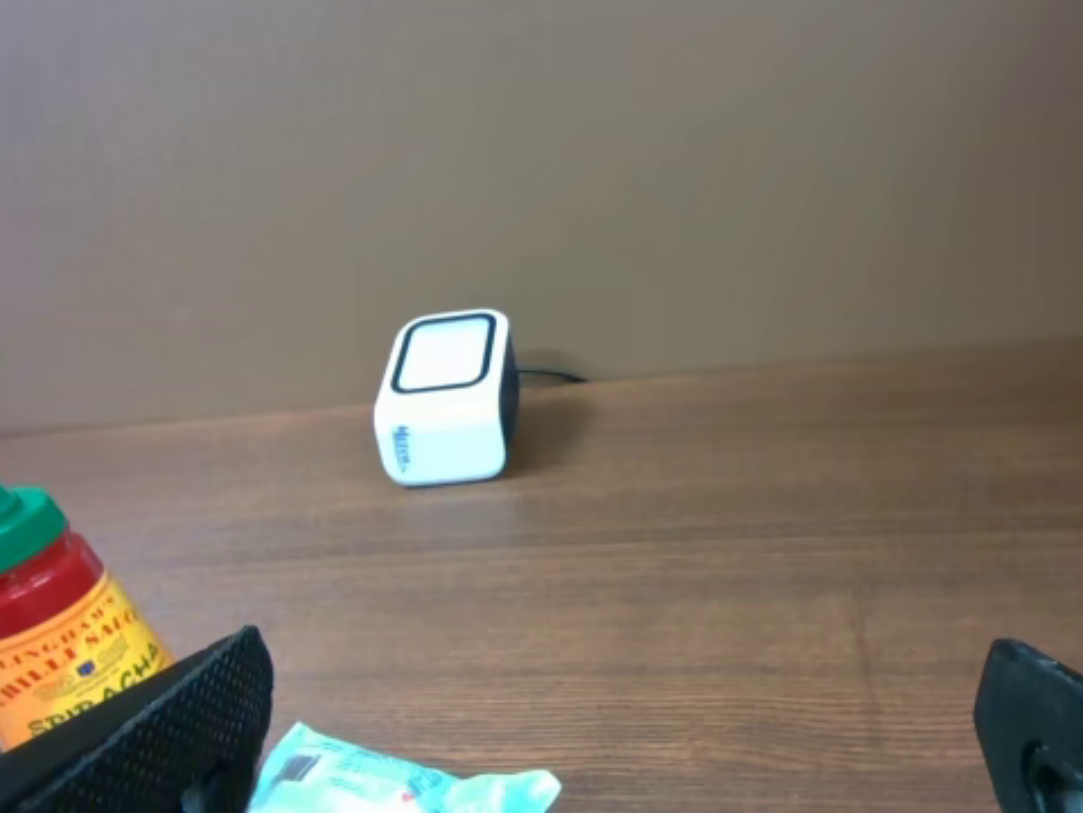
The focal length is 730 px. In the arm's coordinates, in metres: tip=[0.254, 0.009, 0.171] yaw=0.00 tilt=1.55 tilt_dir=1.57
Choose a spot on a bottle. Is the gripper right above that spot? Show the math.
Bottle: pixel (53, 642)
Going straight down, the gripper lands: below the image
Offset right in the image ≈ -0.196 m
Offset up in the image ≈ 0.105 m
Image right, in the arm's axes = (cos(yaw), sin(yaw)) = (cos(0.00), sin(0.00)) = (1.000, 0.000)
Image up, in the arm's axes = (-sin(yaw), cos(yaw)) = (0.000, 1.000)
Move = offset right × image right + offset up × image up = -0.196 × (1.000, 0.000) + 0.105 × (0.000, 1.000) = (-0.196, 0.105) m
New position = tip + move = (0.254, 0.009) + (-0.196, 0.105) = (0.058, 0.114) m
Length of the move = √((-0.196)² + 0.105²) = 0.222 m
Lined up (within 0.02 m)? 0.222 ≥ 0.02, so no
